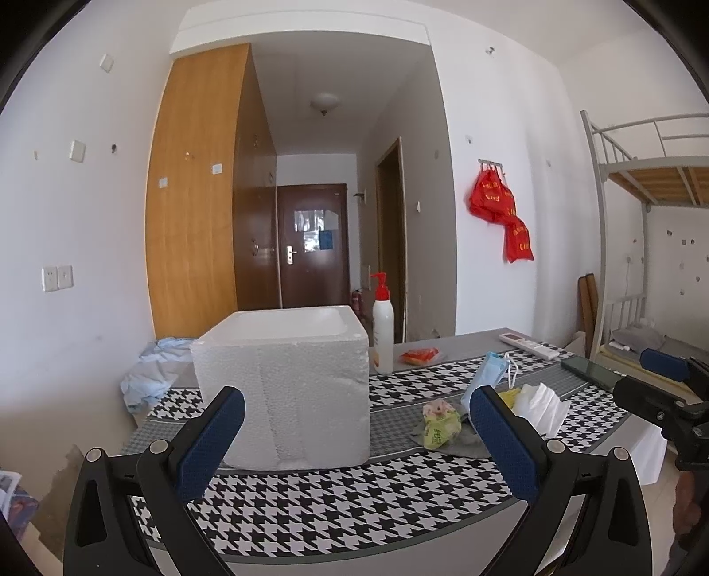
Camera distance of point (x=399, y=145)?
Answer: Roughly 6.9 feet
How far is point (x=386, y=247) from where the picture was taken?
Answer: Roughly 9.6 feet
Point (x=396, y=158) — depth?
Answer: Roughly 7.7 feet
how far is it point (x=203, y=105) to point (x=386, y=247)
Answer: Roughly 7.5 feet
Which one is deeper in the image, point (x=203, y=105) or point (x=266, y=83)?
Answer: Point (x=266, y=83)
